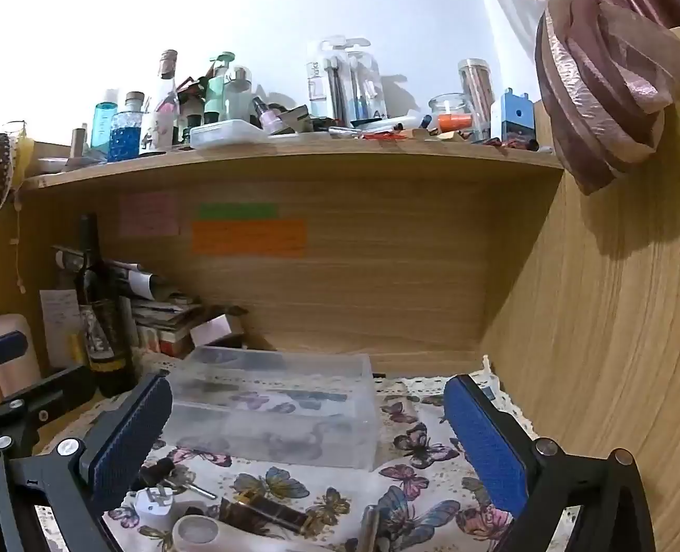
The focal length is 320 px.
Q: What depth would a depth sensor at the camera report for pixel 334,244?
A) 33.3 inches B) 20.8 inches
A: B)
Q: Pixel 443,446 or pixel 299,120, farther from camera?
A) pixel 299,120 B) pixel 443,446
A: B)
Q: Which is nearer to the camera, would you say: pixel 284,458 or pixel 275,27?
A) pixel 275,27 B) pixel 284,458
A: B)
